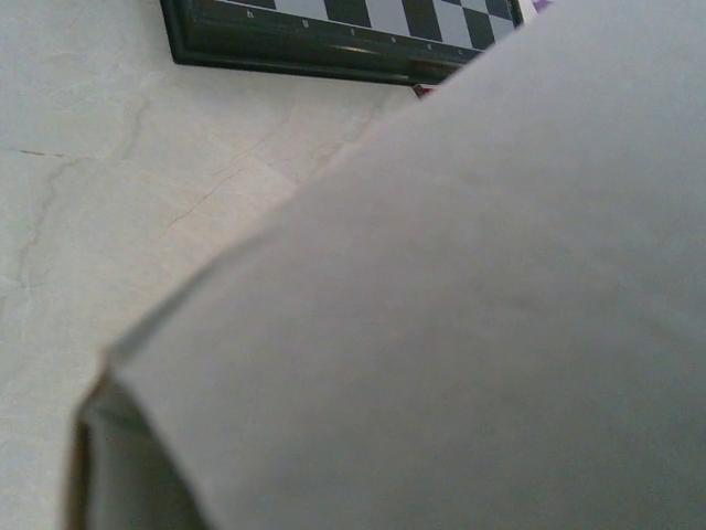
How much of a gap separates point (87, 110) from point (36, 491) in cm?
19.4

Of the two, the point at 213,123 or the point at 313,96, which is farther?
the point at 313,96

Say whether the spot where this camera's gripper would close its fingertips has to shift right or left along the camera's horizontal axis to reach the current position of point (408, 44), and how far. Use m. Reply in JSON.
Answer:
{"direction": "right", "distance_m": 0.048}

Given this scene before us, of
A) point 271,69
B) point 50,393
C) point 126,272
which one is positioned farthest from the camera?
point 271,69

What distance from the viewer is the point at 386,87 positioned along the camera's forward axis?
0.373 m

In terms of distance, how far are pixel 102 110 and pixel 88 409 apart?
16.1cm

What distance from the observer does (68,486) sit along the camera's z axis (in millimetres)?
204

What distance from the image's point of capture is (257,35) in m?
0.264

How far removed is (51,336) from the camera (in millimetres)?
211

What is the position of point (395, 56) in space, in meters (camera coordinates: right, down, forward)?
(0.037, -0.160, 0.330)

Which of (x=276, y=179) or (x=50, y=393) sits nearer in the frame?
(x=50, y=393)

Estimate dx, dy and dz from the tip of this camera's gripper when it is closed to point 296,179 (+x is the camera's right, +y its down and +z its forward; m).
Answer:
(-0.037, -0.097, 0.214)

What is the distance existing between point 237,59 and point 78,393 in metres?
0.223

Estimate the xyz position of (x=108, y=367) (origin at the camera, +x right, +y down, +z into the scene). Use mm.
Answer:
(-119, 50, 216)

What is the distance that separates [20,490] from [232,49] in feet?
0.870

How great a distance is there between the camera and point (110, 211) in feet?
0.771

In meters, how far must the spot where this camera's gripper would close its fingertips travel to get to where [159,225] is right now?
0.198

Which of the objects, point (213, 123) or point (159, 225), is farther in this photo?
point (213, 123)

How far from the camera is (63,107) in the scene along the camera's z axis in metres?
0.230

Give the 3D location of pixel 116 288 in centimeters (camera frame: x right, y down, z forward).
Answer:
(-12.3, 1.2, 23.0)

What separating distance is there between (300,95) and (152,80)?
104 millimetres

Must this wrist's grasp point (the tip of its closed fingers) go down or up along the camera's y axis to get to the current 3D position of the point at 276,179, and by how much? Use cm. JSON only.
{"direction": "up", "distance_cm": 9.5}

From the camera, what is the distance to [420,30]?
0.349 m

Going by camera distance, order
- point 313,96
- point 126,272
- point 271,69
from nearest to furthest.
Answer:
point 126,272
point 271,69
point 313,96

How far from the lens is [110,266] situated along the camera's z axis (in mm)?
231

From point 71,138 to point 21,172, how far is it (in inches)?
1.20

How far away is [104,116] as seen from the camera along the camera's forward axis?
9.49 inches
